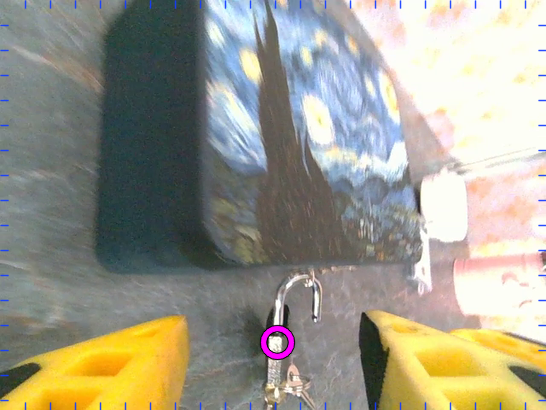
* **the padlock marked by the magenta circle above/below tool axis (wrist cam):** Down: 60 mm
